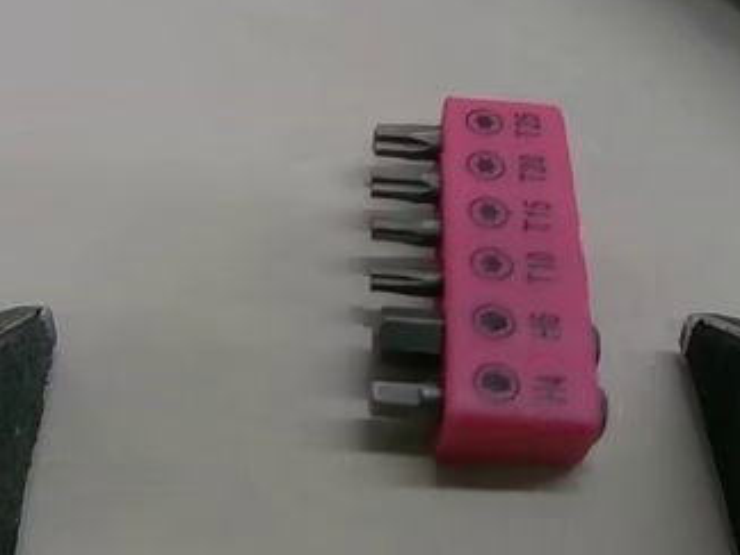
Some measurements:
distance from camera to the spot at (291, 288)? I need it in cm.

10.5

I'd like the distance from the camera to the pink bit holder at (512, 279). I need it in cm.

9.6

Can you estimate how far the pink bit holder at (512, 279) is from the spot at (272, 480)? I need it in cm.

3.3

